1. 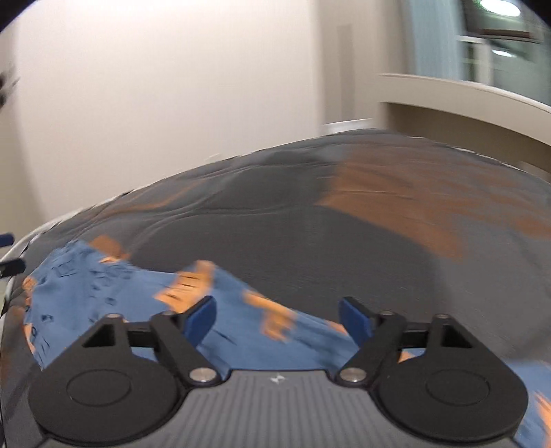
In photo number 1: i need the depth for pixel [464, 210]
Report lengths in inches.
It's about 15.7 in away.
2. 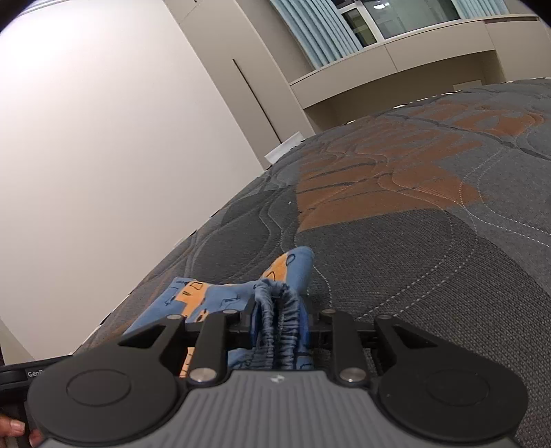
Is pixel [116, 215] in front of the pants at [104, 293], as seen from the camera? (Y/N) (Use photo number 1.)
N
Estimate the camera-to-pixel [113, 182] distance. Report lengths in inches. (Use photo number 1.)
50.6 in or so.
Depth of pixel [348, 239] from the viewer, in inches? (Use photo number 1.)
About 13.3 in from the camera.
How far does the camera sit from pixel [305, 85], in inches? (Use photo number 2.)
Estimated at 57.4 in.
